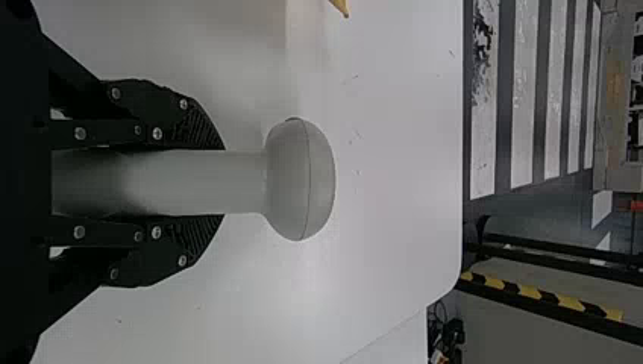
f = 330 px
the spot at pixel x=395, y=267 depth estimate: 365 mm.
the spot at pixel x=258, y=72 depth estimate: 238 mm.
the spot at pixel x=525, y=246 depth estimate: 2191 mm.
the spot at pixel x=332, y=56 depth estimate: 286 mm.
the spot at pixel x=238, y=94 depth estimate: 229 mm.
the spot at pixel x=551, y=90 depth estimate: 3281 mm.
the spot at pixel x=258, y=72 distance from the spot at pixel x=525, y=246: 2448 mm.
